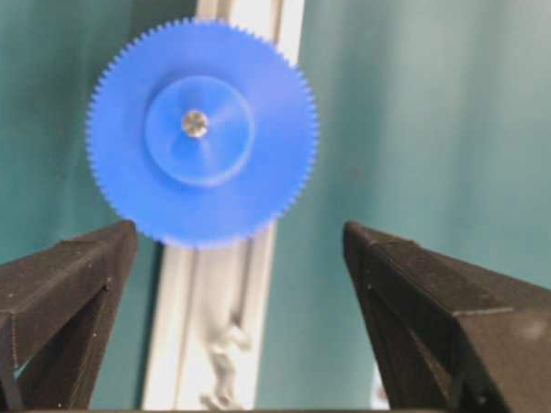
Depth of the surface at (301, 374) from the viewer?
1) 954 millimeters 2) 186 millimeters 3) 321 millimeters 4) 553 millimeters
3
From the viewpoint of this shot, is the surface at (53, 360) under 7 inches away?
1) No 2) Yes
2
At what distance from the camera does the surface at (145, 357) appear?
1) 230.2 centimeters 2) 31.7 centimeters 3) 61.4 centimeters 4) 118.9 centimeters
2
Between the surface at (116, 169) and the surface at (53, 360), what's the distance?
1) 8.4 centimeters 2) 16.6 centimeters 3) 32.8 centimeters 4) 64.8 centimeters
2
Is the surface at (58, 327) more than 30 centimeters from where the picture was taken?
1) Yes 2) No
2
